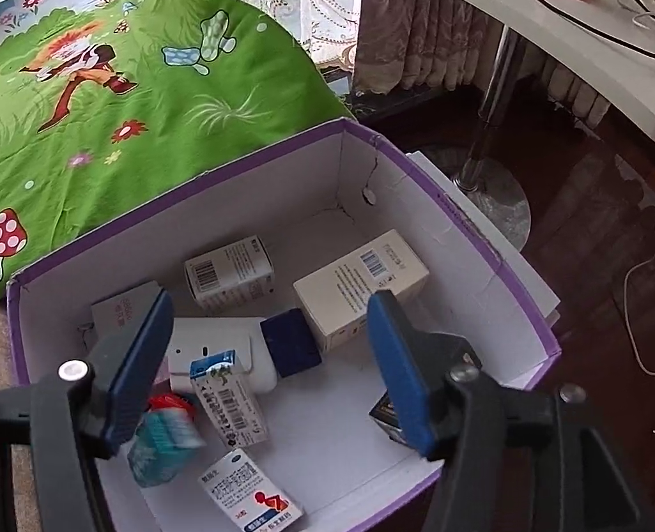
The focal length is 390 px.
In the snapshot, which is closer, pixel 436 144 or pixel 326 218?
pixel 326 218

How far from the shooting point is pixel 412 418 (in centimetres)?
8.3

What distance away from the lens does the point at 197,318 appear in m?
0.318

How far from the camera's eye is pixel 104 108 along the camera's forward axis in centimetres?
31.7

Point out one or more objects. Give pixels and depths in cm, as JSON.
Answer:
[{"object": "dark blue box", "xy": [291, 342], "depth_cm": 30.5}, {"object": "green cartoon cloth", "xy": [61, 114], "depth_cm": 31.7}]

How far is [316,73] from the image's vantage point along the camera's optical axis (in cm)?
31.9

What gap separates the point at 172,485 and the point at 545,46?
1.486ft

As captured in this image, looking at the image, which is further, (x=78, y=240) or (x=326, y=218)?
(x=326, y=218)

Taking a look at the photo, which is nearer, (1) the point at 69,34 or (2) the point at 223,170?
(2) the point at 223,170

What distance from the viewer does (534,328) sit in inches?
8.93

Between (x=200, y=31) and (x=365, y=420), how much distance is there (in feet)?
1.362

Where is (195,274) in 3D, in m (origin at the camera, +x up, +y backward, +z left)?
(-0.009, -0.310, 0.107)

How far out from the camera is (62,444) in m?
0.054

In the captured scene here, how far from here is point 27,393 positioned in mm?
67

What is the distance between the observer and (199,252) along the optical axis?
1.075 feet

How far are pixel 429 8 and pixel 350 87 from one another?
319mm

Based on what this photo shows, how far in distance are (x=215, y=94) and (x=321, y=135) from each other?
10.7 centimetres

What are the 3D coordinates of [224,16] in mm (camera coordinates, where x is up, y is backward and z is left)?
(243, -320, 97)
